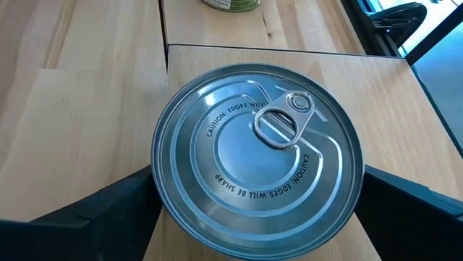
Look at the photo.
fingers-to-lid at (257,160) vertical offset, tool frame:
1.2 cm up
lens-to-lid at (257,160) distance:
9.2 cm
